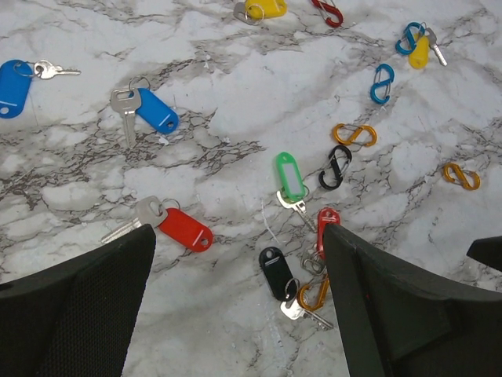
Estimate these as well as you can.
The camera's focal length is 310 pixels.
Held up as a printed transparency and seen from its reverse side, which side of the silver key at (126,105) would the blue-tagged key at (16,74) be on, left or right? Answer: right
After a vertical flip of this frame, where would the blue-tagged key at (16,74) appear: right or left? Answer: left
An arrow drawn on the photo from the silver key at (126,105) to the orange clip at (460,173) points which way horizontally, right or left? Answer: right
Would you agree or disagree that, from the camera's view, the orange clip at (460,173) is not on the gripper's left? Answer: agree
